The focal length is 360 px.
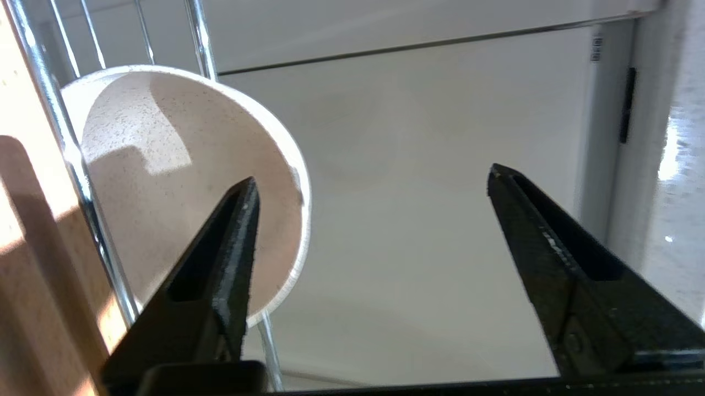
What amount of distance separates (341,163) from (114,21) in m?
0.22

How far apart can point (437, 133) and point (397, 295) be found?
0.490ft

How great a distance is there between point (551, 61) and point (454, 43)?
0.06 m

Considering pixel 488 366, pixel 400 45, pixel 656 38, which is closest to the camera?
pixel 656 38

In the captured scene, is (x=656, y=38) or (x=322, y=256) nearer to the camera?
(x=656, y=38)

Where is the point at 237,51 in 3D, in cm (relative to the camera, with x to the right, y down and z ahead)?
(-9.0, -11.7, 28.1)

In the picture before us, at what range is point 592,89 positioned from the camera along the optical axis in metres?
0.22

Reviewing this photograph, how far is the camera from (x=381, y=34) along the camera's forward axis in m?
0.24

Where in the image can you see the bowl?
(165, 182)

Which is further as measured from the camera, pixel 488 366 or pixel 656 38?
pixel 488 366

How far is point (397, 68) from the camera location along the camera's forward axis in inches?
9.86

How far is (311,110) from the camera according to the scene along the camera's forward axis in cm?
28.1

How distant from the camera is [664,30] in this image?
0.609 ft

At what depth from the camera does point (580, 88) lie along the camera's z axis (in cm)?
22.1

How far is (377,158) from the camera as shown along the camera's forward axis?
0.28 metres

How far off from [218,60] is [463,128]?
198 mm

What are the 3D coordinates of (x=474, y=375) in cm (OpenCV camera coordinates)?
(11.3, 16.1, 32.9)

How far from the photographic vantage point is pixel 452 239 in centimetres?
28.6
